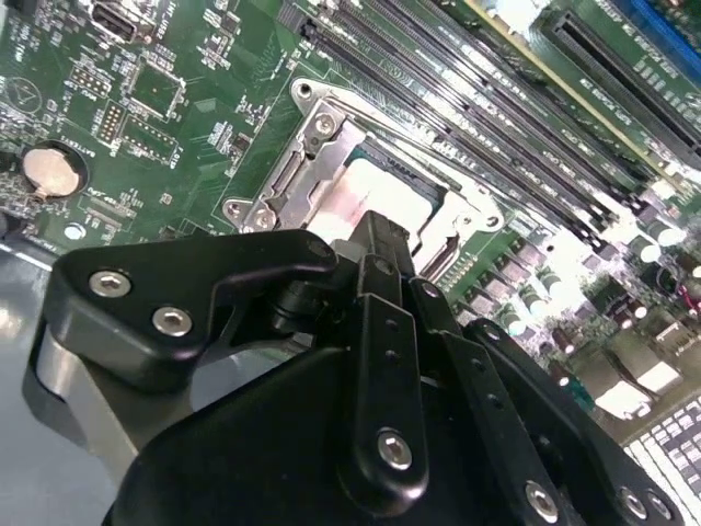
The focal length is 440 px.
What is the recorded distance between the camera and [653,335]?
0.206 metres

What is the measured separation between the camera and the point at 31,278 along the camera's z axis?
18.0 cm

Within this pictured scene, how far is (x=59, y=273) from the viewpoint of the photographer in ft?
0.230

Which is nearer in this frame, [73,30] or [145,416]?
[145,416]

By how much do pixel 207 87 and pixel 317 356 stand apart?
0.119 m

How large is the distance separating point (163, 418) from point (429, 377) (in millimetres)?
58

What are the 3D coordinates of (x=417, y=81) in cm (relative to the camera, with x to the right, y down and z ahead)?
(2.5, -6.5, 15.8)

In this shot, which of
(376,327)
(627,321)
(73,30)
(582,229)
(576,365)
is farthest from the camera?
(576,365)

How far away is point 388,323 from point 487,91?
10.9cm

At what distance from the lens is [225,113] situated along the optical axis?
16.4cm

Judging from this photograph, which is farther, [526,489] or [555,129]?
[555,129]

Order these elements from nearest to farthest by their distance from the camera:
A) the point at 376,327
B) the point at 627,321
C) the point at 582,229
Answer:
the point at 376,327, the point at 582,229, the point at 627,321

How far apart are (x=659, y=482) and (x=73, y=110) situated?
0.289m

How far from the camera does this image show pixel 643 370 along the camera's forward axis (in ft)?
0.654

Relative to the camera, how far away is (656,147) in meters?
0.174

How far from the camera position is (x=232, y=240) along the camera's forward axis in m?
0.100

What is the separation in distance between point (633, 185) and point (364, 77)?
114 mm

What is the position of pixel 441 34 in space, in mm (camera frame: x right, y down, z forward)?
(32, -78, 150)

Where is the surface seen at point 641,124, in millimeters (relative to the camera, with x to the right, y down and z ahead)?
(115, -53, 168)

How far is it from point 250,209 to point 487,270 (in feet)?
0.362

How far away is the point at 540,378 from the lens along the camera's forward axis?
109 mm

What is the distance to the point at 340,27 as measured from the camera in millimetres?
148

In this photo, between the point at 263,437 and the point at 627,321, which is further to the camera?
the point at 627,321
